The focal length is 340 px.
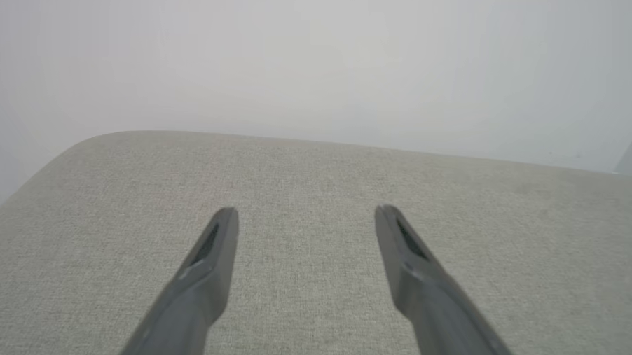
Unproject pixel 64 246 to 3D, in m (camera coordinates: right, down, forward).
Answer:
(-0.204, 0.056, 0.268)

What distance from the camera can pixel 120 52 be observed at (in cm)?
50.6

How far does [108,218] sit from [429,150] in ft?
1.78

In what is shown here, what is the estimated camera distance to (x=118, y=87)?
1.749ft

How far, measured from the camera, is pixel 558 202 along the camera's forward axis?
390 millimetres

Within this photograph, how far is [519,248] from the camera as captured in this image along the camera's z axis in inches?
12.50

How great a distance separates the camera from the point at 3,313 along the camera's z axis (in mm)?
217

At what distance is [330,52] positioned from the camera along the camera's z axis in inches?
21.37

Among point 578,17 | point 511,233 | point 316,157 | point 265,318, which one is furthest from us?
point 578,17

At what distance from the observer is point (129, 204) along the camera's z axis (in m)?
0.32

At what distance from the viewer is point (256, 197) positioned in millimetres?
346

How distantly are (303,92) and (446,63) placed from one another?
24.5cm

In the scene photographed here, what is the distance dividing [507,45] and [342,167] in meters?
0.38

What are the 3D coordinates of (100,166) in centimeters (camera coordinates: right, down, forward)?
(-23.7, -1.2, 36.4)

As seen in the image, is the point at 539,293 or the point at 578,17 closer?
the point at 539,293

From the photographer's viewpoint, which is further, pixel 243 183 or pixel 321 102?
pixel 321 102

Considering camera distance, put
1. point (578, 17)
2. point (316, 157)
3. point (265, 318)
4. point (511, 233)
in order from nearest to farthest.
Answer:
point (265, 318), point (511, 233), point (316, 157), point (578, 17)

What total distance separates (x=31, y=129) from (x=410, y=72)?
644 mm

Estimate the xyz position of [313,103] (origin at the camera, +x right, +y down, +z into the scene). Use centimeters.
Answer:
(-0.7, -12.9, 58.7)

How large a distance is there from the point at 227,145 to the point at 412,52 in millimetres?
338

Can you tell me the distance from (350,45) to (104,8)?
369mm

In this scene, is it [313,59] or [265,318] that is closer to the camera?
[265,318]

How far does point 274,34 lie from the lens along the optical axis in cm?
52.0
